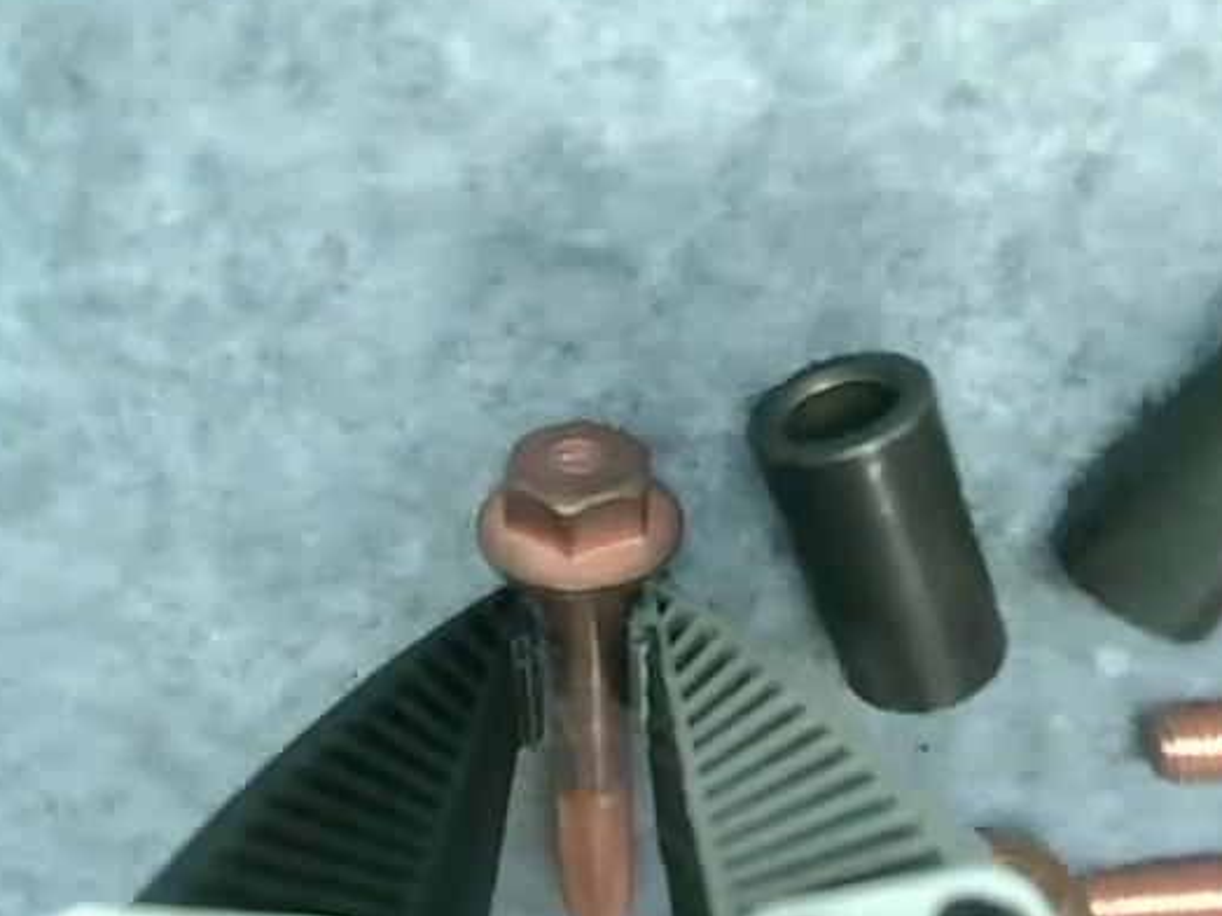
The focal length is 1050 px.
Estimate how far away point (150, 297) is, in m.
0.104
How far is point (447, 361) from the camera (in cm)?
10.5
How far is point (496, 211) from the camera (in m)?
0.098
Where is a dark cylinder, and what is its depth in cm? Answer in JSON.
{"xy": [849, 447], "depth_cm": 9.0}
